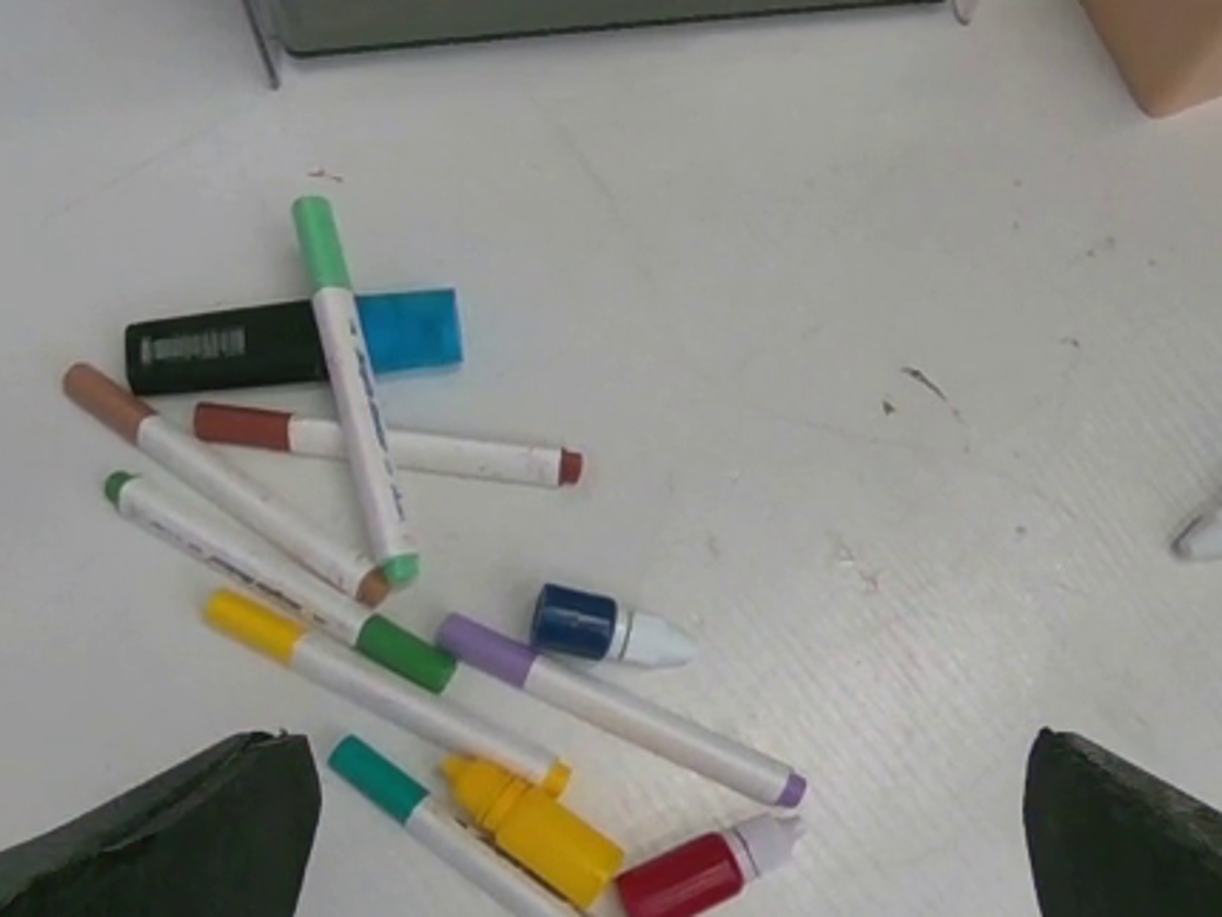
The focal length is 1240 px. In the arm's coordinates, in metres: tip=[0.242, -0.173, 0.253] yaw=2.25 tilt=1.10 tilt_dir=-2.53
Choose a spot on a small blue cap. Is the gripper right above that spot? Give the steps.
Small blue cap: at (411, 320)
Where the gripper would land: (572, 835)
Gap right in the picture ≈ -0.055 m
Gap up in the picture ≈ 0.161 m
Picture right, in the arm's axes = (cos(yaw), sin(yaw)) = (cos(2.25), sin(2.25)) = (-0.628, 0.778)
Picture up, in the arm's axes = (-sin(yaw), cos(yaw)) = (-0.778, -0.628)
Move = gap right × picture right + gap up × picture up = -0.055 × (-0.628, 0.778) + 0.161 × (-0.778, -0.628) = (-0.091, -0.144) m
Target = tip + move = (0.242, -0.173) + (-0.091, -0.144) = (0.151, -0.317) m
Length of the move = √((-0.091)² + (-0.144)²) = 0.170 m
Lined up (within 0.02 m)? 0.170 ≥ 0.02, so no
